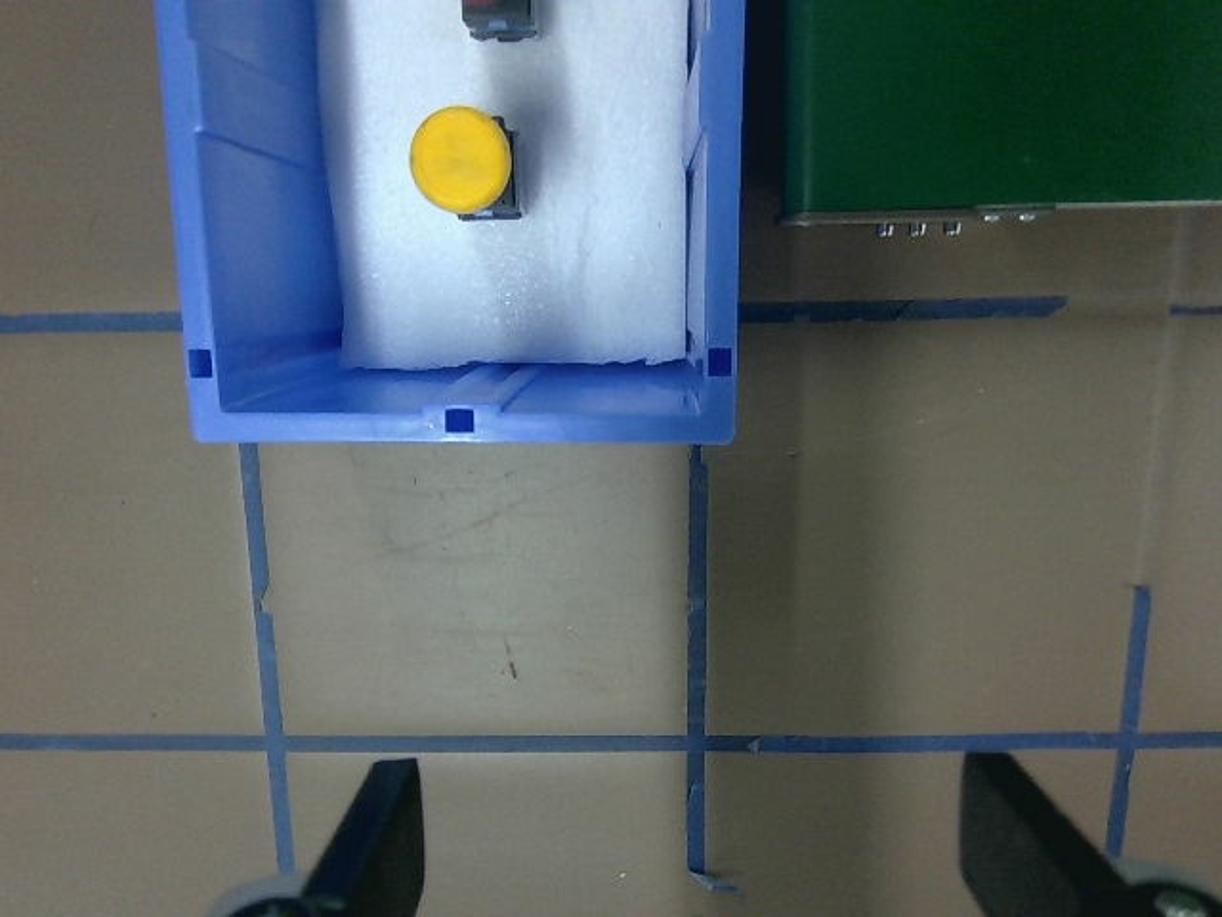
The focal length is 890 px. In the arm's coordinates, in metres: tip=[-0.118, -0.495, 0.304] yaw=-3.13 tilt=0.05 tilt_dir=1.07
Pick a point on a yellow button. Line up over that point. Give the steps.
Yellow button: pixel (461, 148)
Spot straight below the gripper: (658, 478)
Offset right in the image ≈ -0.074 m
Offset up in the image ≈ 0.147 m
Image right, in the arm's axes = (cos(yaw), sin(yaw)) = (cos(-3.13), sin(-3.13)) = (-1.000, -0.012)
Image up, in the arm's axes = (-sin(yaw), cos(yaw)) = (0.012, -1.000)
Move = offset right * image right + offset up * image up = -0.074 * (-1.000, -0.012) + 0.147 * (0.012, -1.000) = (0.076, -0.146) m
New position = tip + move = (-0.118, -0.495) + (0.076, -0.146) = (-0.042, -0.641) m
Distance to move = sqrt(0.076^2 + (-0.146)^2) = 0.165 m
Lined up before moving (within 0.02 m)? 0.165 >= 0.02, so no
